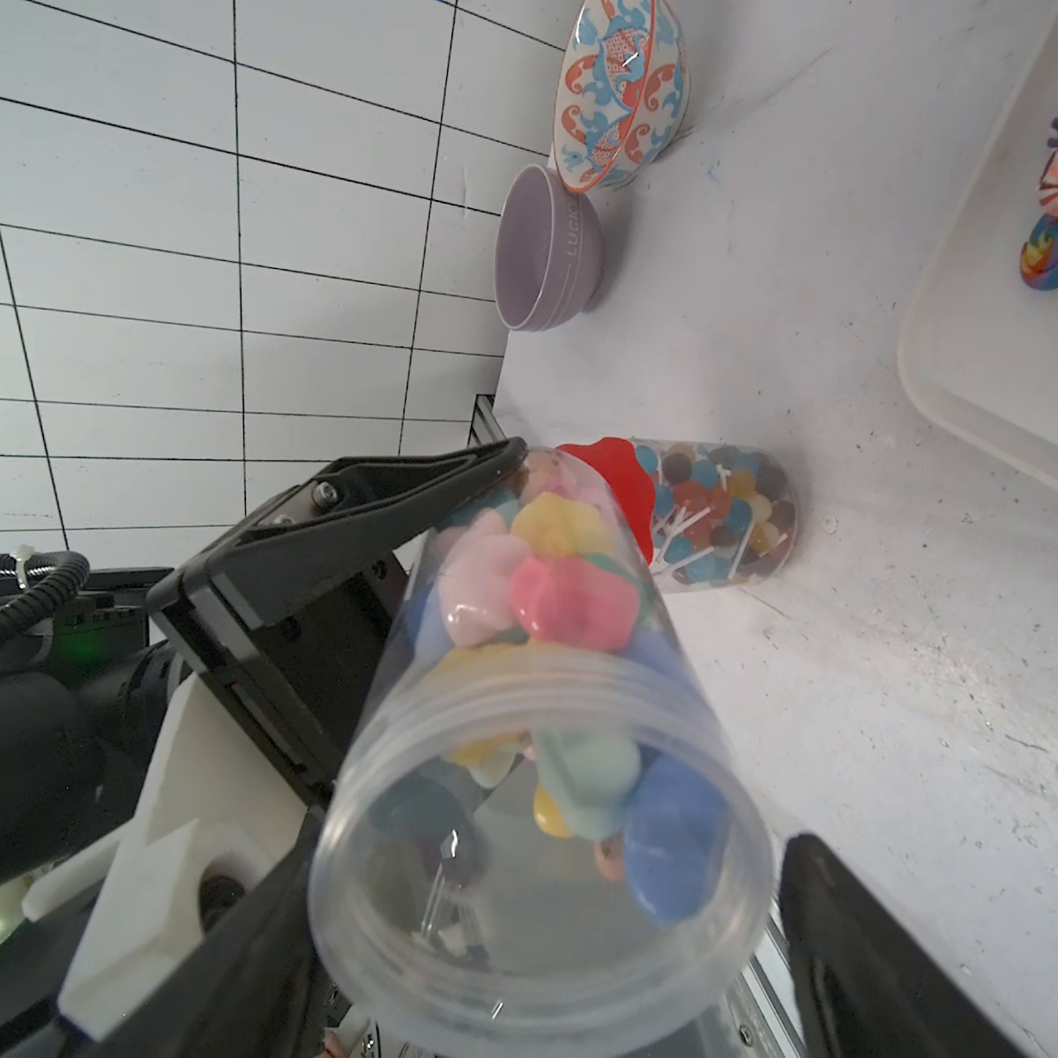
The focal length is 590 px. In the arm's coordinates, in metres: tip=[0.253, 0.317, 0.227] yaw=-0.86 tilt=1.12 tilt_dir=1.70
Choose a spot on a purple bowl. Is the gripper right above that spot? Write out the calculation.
Purple bowl: at (551, 273)
Spot straight below the gripper: (563, 866)
Gap right in the image ≈ -0.283 m
Gap up in the image ≈ 0.241 m
Image right, in the arm's axes = (cos(yaw), sin(yaw)) = (cos(-0.86), sin(-0.86)) = (0.652, -0.758)
Image up, in the arm's axes = (-sin(yaw), cos(yaw)) = (0.758, 0.652)
Move = gap right * image right + gap up * image up = -0.283 * (0.652, -0.758) + 0.241 * (0.758, 0.652) = (-0.002, 0.372) m
Goal = tip + move = (0.253, 0.317) + (-0.002, 0.372) = (0.251, 0.689) m
Distance to move = sqrt((-0.002)^2 + 0.372^2) = 0.372 m
Lined up (within 0.02 m)? 0.372 >= 0.02, so no
